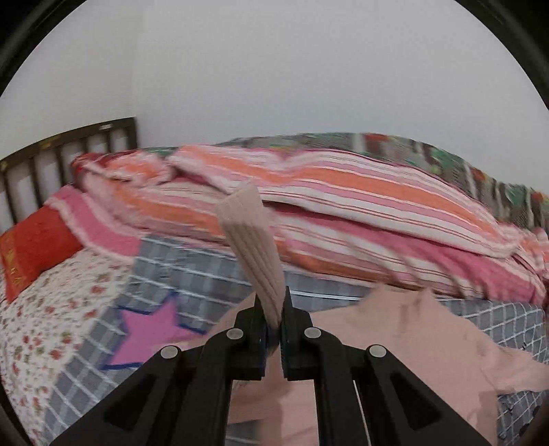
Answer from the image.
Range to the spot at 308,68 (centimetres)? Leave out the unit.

43.6

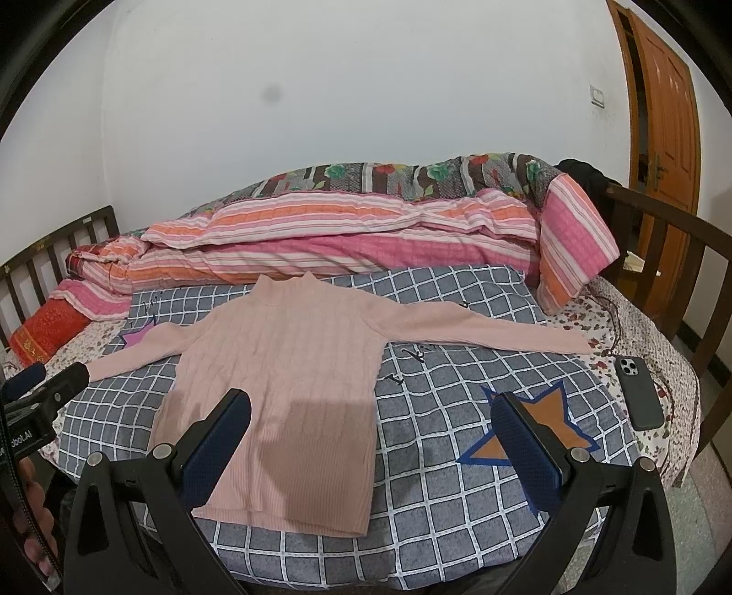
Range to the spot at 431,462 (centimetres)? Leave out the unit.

27.3

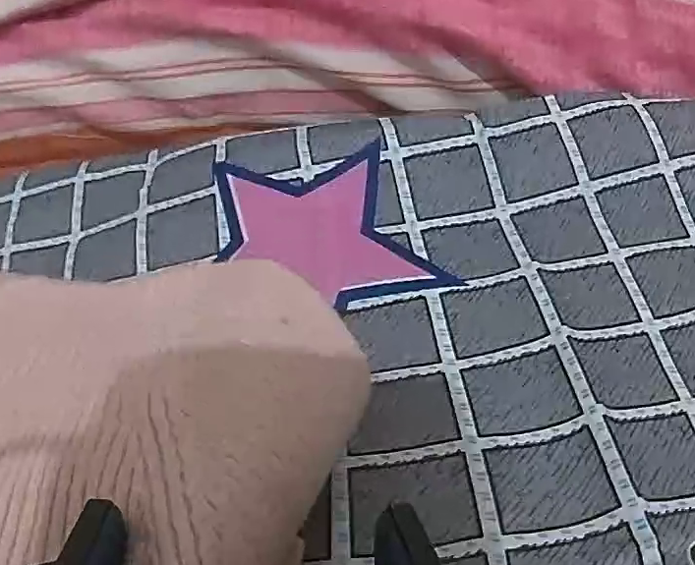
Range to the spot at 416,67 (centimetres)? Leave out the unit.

30.1

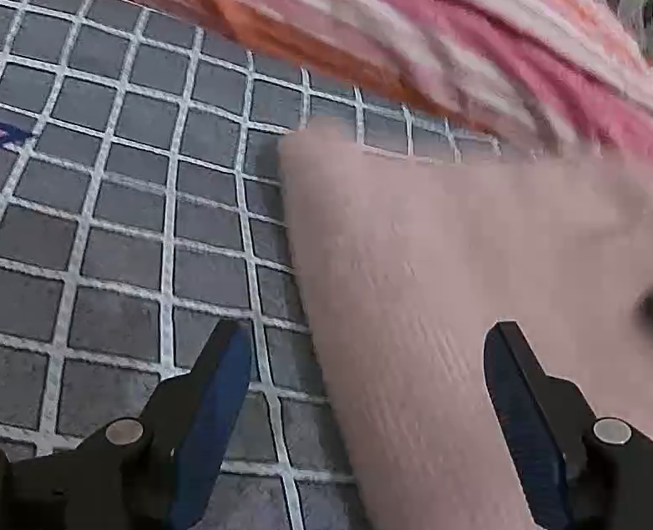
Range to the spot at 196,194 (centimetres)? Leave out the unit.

28.2

